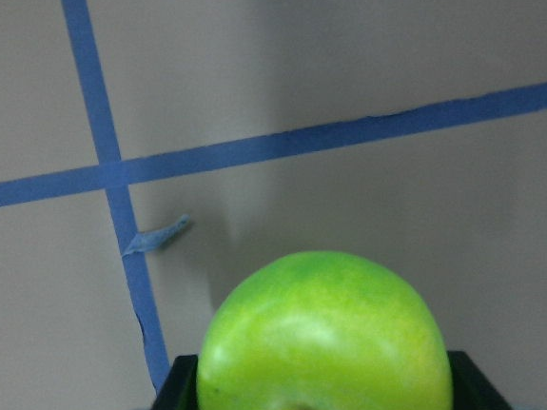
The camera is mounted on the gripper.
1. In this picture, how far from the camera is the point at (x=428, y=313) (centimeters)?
About 14.5 cm
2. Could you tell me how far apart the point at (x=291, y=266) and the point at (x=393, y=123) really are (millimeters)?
About 68 mm
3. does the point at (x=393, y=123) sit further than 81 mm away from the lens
Yes
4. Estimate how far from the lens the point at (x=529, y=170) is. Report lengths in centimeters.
About 16.3 cm
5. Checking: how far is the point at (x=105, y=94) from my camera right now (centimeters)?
About 17.0 cm
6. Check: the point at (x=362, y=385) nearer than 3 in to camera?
No
